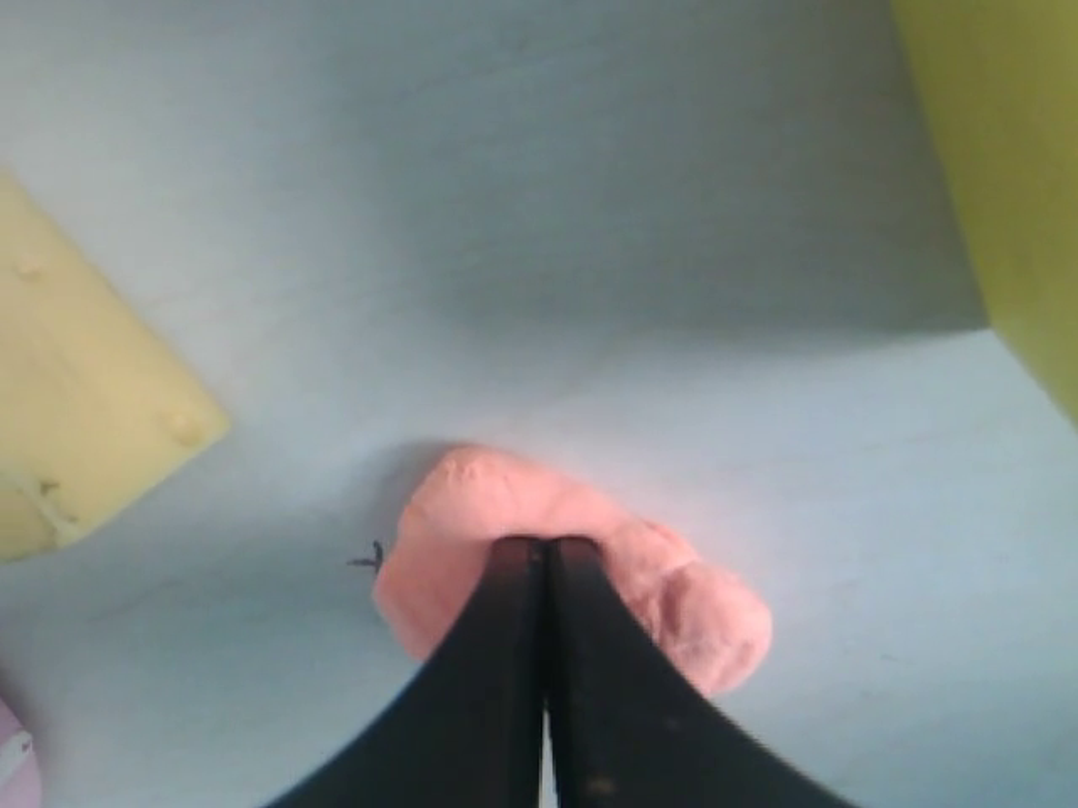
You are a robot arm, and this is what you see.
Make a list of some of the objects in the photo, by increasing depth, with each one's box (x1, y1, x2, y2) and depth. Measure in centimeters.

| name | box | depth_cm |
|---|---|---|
| yellow sponge | [0, 172, 229, 561] | 10.5 |
| pink plush toy | [374, 446, 771, 695] | 11.5 |

